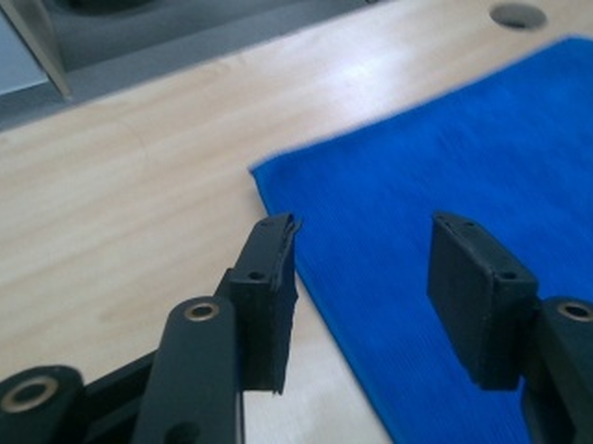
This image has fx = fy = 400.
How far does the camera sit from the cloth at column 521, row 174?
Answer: 9.4 inches
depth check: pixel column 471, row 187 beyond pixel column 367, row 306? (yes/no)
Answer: yes
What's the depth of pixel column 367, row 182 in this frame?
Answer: 9.6 inches
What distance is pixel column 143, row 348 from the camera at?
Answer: 7.8 inches
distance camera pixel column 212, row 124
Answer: 11.4 inches
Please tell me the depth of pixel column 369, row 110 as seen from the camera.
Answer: 11.3 inches
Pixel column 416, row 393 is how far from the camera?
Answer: 6.8 inches
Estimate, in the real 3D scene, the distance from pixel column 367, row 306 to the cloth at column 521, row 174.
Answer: 5.2 inches
